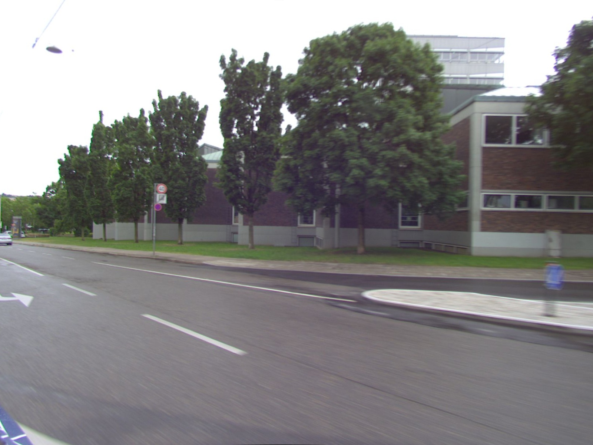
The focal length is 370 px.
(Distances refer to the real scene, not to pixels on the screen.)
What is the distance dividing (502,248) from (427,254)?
12.1 feet

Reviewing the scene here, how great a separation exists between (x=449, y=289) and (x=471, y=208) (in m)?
11.5

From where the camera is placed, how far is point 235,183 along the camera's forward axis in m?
25.2

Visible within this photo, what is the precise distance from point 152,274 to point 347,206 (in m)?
13.4

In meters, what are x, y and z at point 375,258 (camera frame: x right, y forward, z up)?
(3.84, 18.25, -1.71)

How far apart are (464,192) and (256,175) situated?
14886 mm

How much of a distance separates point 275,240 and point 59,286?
953 inches

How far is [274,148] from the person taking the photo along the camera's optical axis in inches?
993

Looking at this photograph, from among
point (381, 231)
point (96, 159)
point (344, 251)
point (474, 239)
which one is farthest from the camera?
point (96, 159)

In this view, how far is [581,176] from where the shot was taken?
20.0 meters

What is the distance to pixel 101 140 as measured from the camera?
47.6 metres

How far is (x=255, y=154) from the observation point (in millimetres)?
29846

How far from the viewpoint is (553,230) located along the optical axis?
19.6 metres

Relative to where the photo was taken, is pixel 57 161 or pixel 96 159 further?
pixel 57 161

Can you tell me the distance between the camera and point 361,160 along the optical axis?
16310 mm

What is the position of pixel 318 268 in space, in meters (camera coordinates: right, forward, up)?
(0.94, 16.22, -1.95)

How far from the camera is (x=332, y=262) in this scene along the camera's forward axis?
1780 centimetres

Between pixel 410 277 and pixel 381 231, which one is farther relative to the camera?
pixel 381 231

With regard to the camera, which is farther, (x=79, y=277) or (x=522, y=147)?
(x=522, y=147)

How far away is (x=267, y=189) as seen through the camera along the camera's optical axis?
27228 millimetres

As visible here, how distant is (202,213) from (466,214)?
2817 centimetres

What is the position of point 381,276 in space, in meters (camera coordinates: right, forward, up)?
(3.15, 13.87, -1.95)

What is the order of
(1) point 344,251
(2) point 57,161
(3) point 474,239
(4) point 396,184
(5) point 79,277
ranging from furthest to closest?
(2) point 57,161
(1) point 344,251
(3) point 474,239
(4) point 396,184
(5) point 79,277
